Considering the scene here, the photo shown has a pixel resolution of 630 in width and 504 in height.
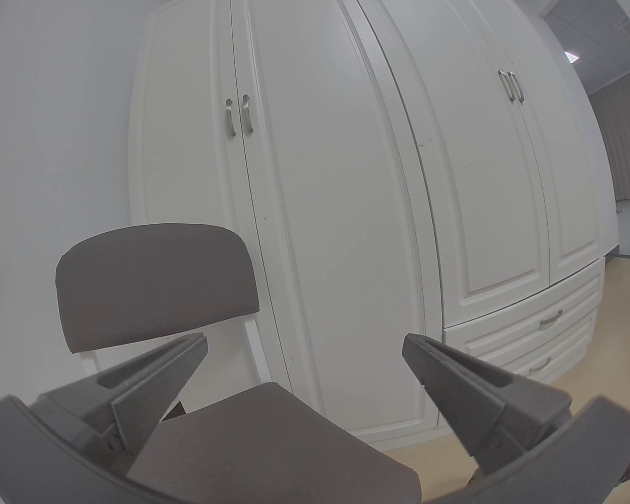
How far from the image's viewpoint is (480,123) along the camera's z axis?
1.361 ft

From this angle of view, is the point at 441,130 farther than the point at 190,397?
No

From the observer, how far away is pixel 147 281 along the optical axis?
314mm

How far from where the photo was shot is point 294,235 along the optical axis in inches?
18.69

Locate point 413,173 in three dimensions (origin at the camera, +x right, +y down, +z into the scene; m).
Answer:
(0.224, -0.174, 0.443)

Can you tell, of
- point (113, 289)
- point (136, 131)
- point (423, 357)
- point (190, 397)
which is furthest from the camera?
point (190, 397)

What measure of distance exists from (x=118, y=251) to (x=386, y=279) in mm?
539

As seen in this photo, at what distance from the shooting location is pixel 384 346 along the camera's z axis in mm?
492

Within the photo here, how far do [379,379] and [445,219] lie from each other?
16.69 inches

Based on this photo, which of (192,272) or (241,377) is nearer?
(192,272)

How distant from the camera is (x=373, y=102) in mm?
428

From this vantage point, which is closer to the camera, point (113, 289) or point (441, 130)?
point (113, 289)

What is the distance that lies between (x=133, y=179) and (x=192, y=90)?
1.035 feet

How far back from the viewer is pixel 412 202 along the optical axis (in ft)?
1.478

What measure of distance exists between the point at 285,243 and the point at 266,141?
0.245m

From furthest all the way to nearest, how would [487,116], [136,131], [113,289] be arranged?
1. [136,131]
2. [487,116]
3. [113,289]

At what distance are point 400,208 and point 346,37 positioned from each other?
1.588 ft

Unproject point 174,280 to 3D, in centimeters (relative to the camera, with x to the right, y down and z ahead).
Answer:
(-25.4, 5.7, 34.4)

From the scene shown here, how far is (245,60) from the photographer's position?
0.430 metres

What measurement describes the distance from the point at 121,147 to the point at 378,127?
819mm

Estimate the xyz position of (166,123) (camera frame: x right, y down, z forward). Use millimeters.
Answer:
(-422, -360, 462)

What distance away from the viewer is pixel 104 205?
508mm

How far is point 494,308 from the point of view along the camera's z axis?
0.464 metres
